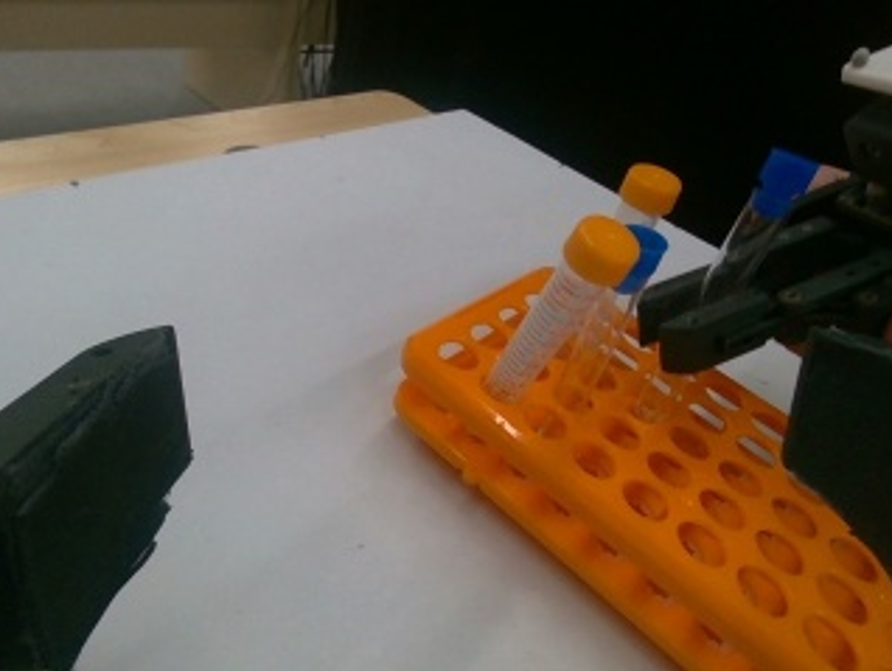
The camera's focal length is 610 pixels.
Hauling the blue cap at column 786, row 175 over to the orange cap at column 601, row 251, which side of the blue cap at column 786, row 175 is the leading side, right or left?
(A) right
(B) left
B
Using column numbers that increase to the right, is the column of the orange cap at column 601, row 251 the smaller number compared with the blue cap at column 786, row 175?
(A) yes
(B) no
A
